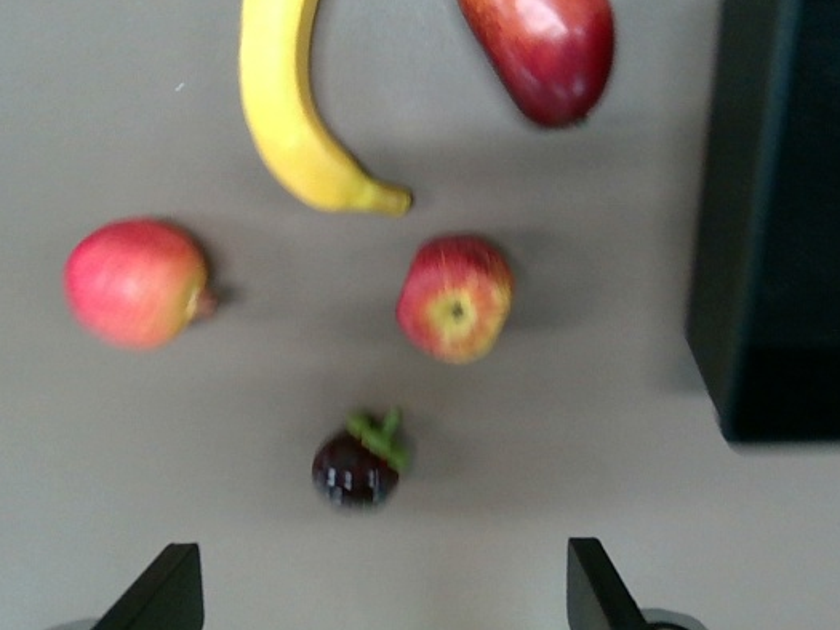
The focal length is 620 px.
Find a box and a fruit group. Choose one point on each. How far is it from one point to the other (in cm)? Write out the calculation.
Box: at (812, 320), depth: about 40.0 cm
Fruit group: at (460, 282), depth: about 34.5 cm
Gap in the image plane: about 23.3 cm
Depth gap = 40.0 - 34.5 = 5.5 cm
Distance = sqrt(gap in the image plane^2 + depth gap^2) = sqrt(23.3^2 + 5.5^2) = 23.9 cm
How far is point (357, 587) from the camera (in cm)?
53.3
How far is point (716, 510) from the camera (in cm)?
47.0
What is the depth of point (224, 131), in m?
0.374
